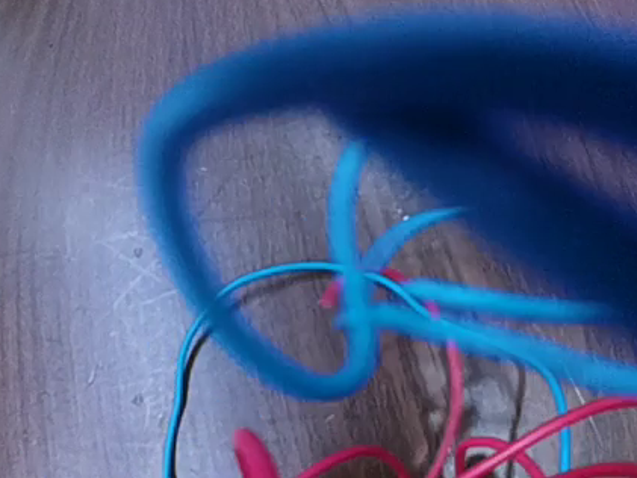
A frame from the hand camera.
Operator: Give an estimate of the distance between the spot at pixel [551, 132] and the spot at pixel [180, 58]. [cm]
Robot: About 12.6 cm
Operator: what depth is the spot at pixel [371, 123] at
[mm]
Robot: About 149 mm
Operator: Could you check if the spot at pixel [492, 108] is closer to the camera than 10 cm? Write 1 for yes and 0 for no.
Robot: 0
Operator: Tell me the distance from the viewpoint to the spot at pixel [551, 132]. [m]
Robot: About 0.140 m
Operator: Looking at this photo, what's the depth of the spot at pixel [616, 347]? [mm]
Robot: About 118 mm
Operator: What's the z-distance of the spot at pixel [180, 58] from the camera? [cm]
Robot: About 16.9 cm
